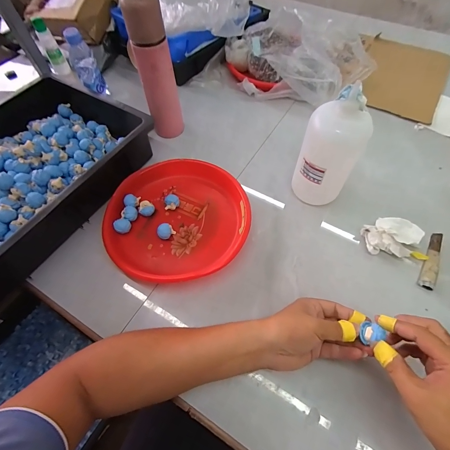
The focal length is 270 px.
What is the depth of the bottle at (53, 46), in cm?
68.3
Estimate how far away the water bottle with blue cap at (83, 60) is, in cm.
60.4
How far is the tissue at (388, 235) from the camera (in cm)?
45.7
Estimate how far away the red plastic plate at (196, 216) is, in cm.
48.6
